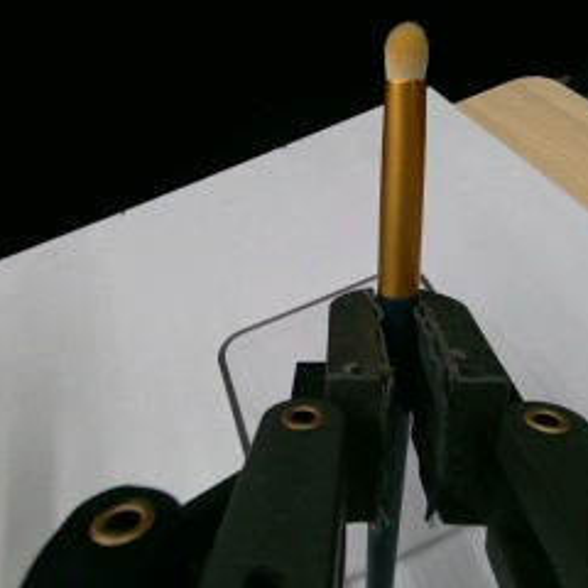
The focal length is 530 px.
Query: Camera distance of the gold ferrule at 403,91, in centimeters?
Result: 8.5 centimetres
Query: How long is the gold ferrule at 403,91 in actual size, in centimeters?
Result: 3.6 centimetres
